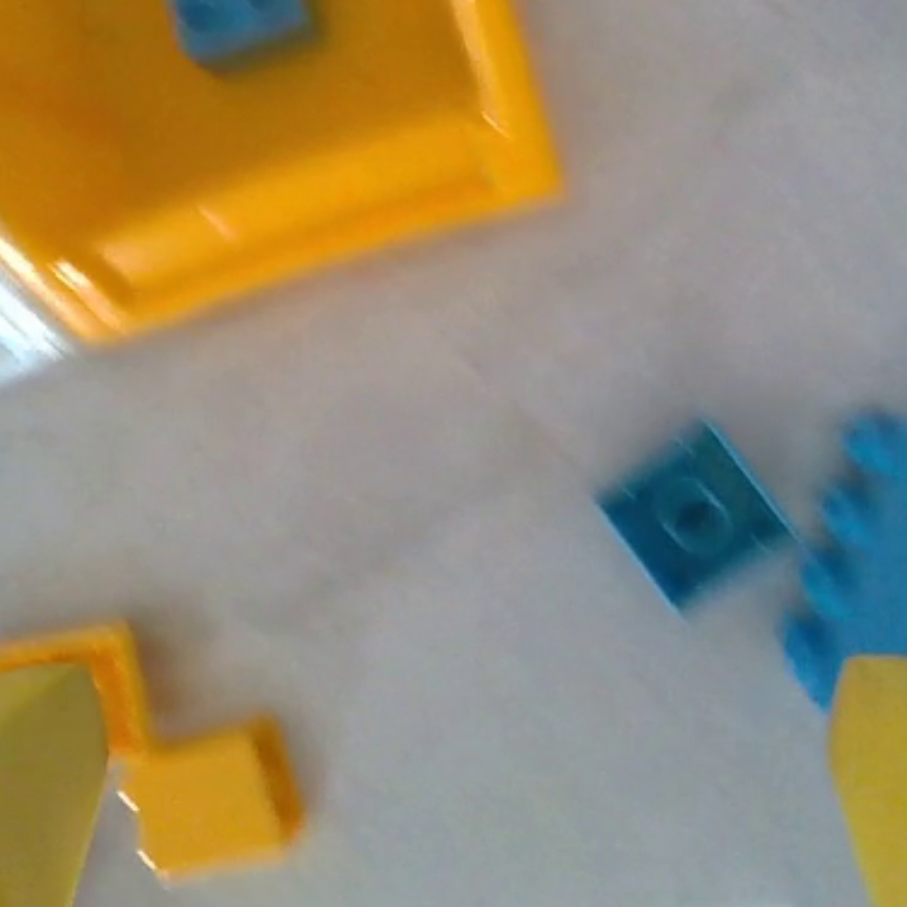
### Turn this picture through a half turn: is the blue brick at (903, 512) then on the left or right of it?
Left

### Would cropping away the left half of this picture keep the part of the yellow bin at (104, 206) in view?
No

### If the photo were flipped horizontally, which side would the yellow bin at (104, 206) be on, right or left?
Right

